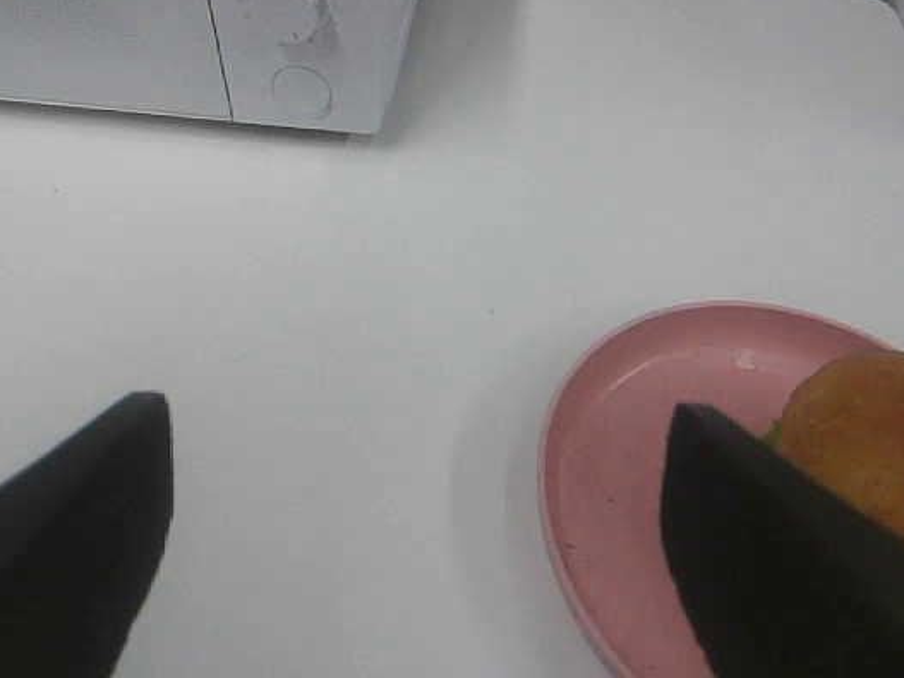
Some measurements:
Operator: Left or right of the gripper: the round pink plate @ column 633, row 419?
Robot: Right.
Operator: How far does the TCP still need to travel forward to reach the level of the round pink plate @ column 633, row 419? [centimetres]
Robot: 24.3 cm.
